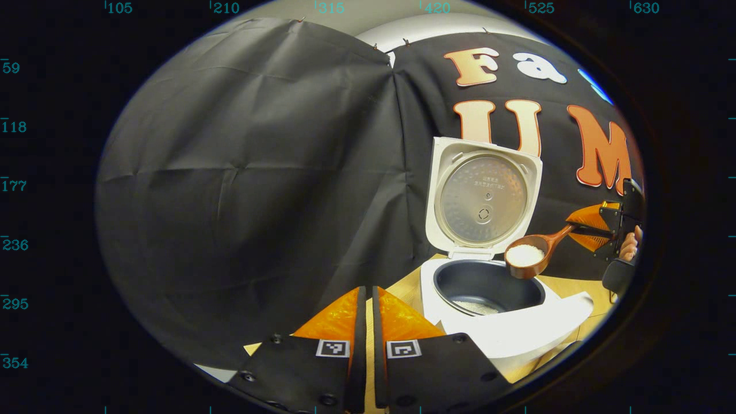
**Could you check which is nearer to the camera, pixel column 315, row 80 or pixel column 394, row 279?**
Pixel column 315, row 80.

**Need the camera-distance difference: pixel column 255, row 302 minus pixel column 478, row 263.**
Depth difference is 6.2 inches.

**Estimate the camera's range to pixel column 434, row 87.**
About 25.7 inches.

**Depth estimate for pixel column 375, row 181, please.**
Somewhere near 29.4 inches.

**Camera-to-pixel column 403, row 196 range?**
About 30.8 inches from the camera.

